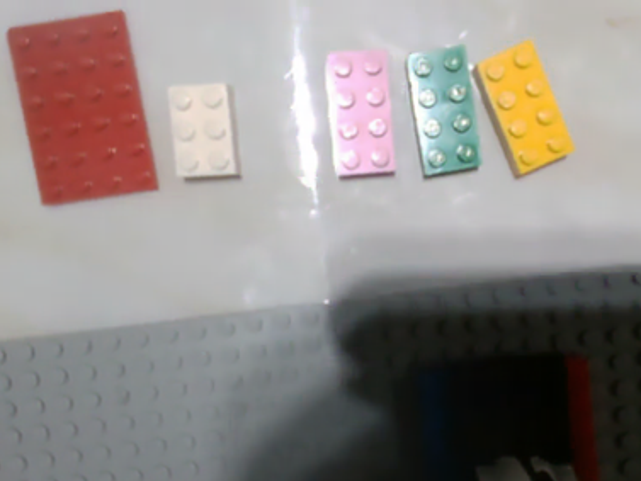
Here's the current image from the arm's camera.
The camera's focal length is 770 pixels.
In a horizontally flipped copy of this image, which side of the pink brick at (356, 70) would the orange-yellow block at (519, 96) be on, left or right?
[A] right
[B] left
B
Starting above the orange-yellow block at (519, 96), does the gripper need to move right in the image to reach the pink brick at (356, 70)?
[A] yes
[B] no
B
